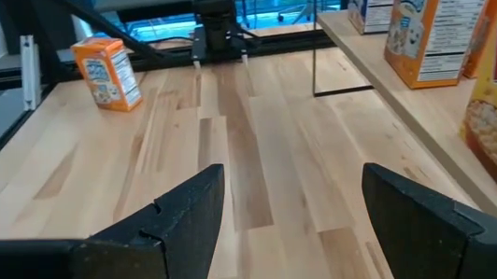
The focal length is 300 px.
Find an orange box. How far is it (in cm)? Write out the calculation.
Position in the image: (99, 52)
Endpoints: (94, 37), (120, 110)
Span in the image = sqrt((120 - 94)^2 + (110 - 37)^2) = 77 px
Real span ≈ 13.0 cm
Depth = focal length * real span / span in the image = 300 * 13.0 / 77 = 50.6 cm
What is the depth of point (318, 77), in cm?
60.5
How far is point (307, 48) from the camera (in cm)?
71.8
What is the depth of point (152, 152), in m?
0.451
